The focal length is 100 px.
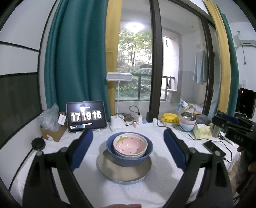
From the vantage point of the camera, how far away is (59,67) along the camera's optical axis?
1.595 ft

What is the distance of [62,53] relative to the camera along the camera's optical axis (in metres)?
0.455

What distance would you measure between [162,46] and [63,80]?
2.745 ft

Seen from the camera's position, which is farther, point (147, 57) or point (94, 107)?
point (147, 57)

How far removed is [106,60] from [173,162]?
2.133 ft

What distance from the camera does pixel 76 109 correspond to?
543 mm

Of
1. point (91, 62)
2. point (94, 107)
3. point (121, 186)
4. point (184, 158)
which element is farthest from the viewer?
point (94, 107)

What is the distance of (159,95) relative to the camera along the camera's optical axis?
2.631ft

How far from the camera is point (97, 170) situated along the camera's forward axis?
0.294 metres

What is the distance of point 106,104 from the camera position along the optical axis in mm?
642

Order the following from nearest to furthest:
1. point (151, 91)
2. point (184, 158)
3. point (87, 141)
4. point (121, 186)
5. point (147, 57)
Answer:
1. point (184, 158)
2. point (87, 141)
3. point (121, 186)
4. point (147, 57)
5. point (151, 91)

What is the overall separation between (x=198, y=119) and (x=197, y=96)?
0.611 m

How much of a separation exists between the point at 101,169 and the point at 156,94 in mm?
683

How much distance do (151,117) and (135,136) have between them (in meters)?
0.319

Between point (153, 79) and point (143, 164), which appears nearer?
point (143, 164)

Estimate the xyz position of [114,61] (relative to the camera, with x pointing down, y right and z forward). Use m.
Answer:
(-0.261, -0.076, 0.564)

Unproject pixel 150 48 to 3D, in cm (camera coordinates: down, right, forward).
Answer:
(-47.2, 20.0, 73.2)

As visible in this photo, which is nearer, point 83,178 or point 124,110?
point 83,178

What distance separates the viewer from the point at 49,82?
1.526 feet

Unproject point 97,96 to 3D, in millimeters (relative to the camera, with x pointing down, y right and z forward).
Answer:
(-44, -195, 620)

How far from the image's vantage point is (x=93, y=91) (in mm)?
609

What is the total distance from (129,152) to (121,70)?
1.949 ft

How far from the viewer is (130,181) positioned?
0.244 m
